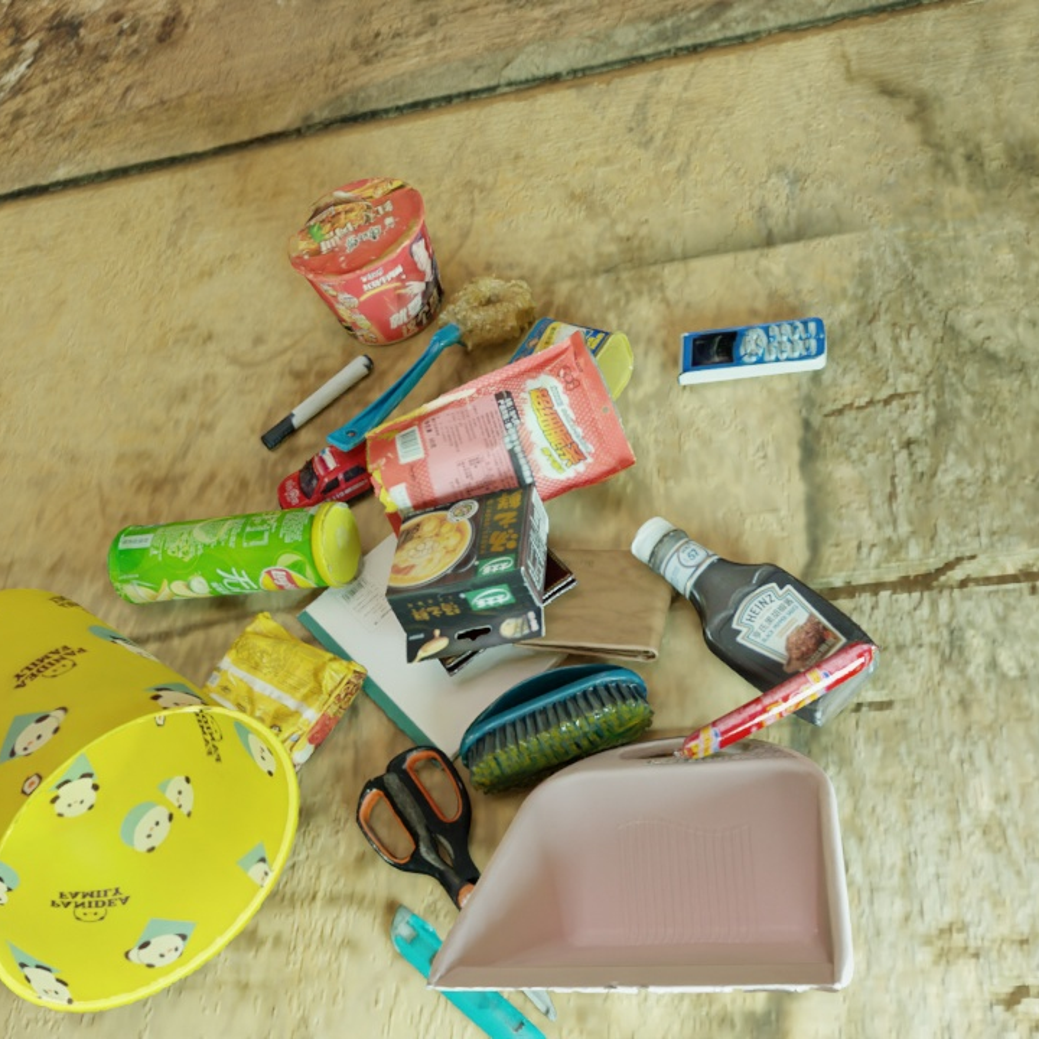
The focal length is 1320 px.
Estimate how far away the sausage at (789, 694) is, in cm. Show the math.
Edges: (681, 757), (877, 647)
Physical span parallel to the image plane ≈ 14.9 cm
Span in pixels = √((877 - 681)² + (757 - 647)²) = 225 px
Depth = focal length × physical span / span in pixels = 1320 × 14.9 / 225 = 87.4 cm
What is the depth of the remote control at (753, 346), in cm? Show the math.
Edges: (681, 359), (826, 342)
Physical span parallel to the image plane ≈ 12.4 cm
Span in pixels = √((826 - 681)² + (359 - 342)²) = 146 px
Depth = focal length × physical span / span in pixels = 1320 × 12.4 / 146 = 112.1 cm
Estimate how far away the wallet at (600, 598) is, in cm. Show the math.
Edges: (518, 643), (661, 643)
Physical span parallel to the image plane ≈ 10.9 cm
Span in pixels = 661 - 518 = 143 px
Depth = focal length × physical span / span in pixels = 1320 × 10.9 / 143 = 100.6 cm
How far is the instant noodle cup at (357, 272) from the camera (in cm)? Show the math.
Edges: (365, 178), (366, 344)
Physical span parallel to the image plane ≈ 16.0 cm
Span in pixels = √((366 - 365)² + (344 - 178)²) = 166 px
Depth = focal length × physical span / span in pixels = 1320 × 16.0 / 166 = 127.2 cm
